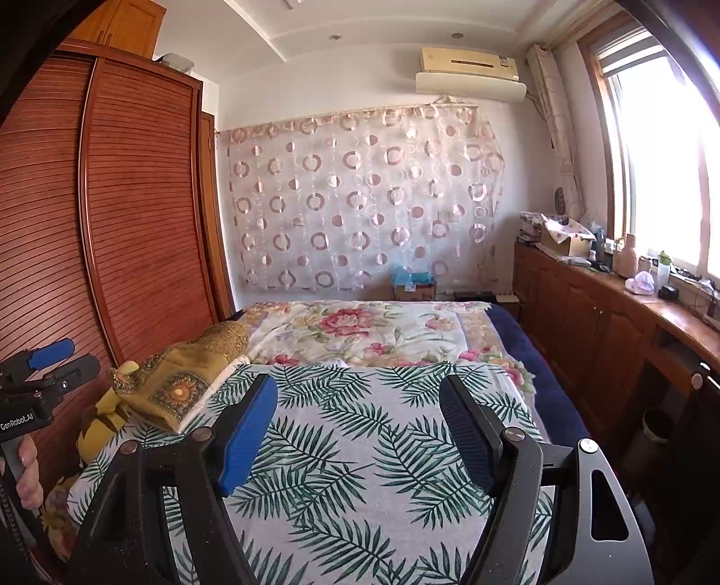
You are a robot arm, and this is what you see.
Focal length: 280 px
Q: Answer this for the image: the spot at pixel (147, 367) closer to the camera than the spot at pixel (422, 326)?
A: yep
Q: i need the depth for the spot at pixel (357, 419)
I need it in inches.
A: 14.1 in
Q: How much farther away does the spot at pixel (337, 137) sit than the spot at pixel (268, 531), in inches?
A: 61.0 in
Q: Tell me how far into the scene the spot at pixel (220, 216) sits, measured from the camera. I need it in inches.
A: 78.5 in
